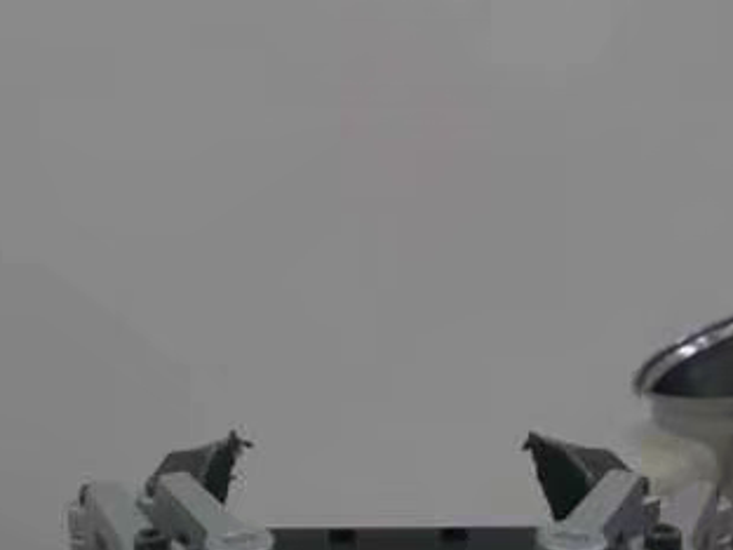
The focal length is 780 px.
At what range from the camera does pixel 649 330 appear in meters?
0.729

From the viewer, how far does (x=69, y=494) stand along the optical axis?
2.310 feet

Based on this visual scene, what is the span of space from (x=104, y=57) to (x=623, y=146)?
0.484 metres

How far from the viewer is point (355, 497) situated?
71.5 centimetres

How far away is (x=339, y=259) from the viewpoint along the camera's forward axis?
2.329 ft

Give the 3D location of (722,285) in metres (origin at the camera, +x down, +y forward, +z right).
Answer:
(0.010, 0.723, 0.329)

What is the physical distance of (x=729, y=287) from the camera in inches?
28.46

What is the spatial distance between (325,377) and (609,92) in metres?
0.371

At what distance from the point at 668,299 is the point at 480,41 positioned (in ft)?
0.972

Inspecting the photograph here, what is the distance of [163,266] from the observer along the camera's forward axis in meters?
0.702

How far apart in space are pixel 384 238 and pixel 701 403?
0.407 m

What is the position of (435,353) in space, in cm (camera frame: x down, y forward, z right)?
(7.2, 71.7, 6.4)

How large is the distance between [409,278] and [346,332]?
3.01 inches

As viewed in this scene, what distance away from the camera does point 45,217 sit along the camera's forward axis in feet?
2.289

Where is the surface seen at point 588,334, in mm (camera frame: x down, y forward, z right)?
(56, 728, 207)

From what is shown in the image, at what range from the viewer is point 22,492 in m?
0.702

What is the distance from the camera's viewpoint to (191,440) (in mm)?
705

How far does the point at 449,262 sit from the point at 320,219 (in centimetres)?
12.5
